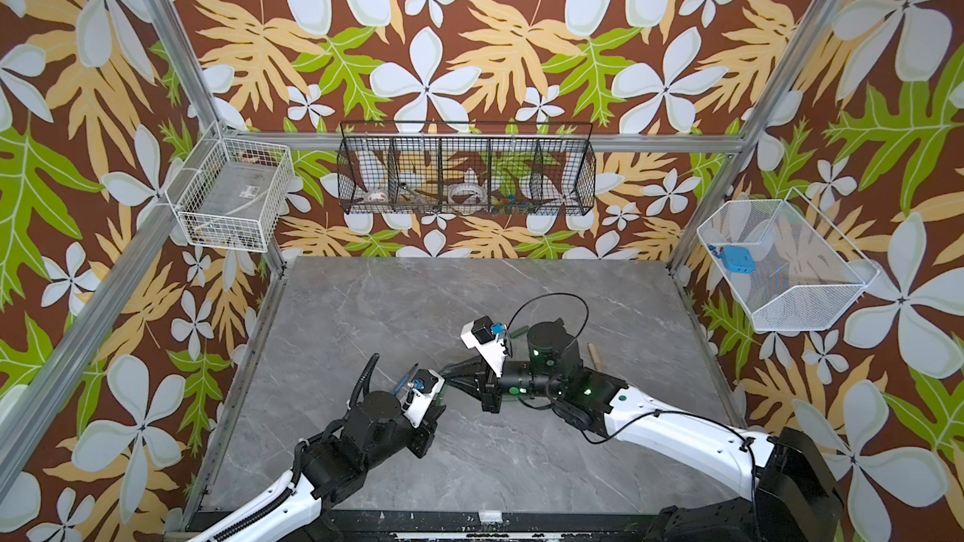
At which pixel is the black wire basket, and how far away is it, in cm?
(412, 167), 101.5 cm
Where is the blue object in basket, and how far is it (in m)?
(737, 259), 0.874 m
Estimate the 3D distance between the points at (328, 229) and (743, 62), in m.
1.035
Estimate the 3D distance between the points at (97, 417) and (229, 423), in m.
0.363
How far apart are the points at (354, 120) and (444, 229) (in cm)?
38.0
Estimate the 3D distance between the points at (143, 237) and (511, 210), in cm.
71.1
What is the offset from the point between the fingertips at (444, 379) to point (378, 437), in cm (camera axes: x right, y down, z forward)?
-9.2, 6.2, -11.9
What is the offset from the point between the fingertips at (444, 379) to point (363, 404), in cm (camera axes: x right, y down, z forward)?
-11.1, 1.2, -12.6
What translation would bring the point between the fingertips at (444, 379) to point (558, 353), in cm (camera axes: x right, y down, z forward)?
16.2, -6.1, -13.9
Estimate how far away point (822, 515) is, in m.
0.437
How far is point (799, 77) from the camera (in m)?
0.825
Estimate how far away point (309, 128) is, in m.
0.939
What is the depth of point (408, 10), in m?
0.762
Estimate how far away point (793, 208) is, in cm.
81.7
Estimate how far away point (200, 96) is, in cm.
85.8
